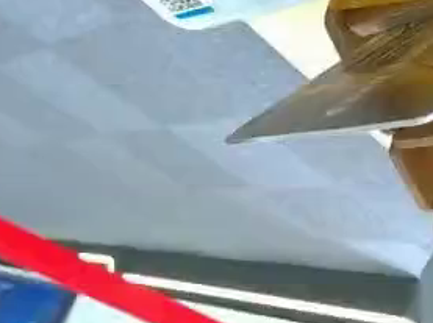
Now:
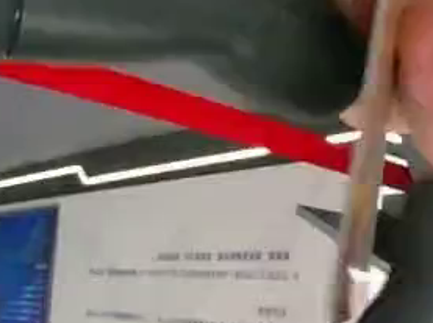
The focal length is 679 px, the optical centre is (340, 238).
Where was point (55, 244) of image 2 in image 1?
[65, 320]
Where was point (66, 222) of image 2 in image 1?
[81, 306]
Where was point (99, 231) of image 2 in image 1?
[110, 322]
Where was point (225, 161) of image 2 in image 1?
[251, 300]
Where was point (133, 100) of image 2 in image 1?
out of view
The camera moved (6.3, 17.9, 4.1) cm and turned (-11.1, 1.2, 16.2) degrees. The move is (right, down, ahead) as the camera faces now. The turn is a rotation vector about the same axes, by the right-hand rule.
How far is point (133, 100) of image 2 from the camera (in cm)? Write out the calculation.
Match in image 1: out of view, so can't triangulate
Depth by eye ≈ 87.0 cm
